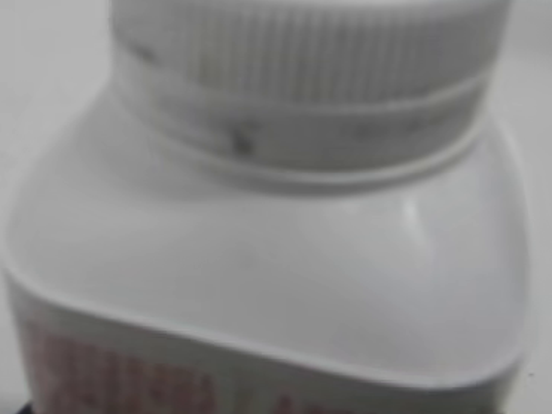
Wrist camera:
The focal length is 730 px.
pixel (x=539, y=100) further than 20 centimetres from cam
Yes
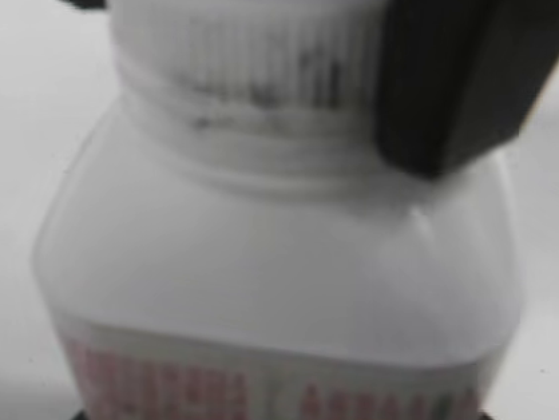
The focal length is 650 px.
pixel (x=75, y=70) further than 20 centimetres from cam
Yes
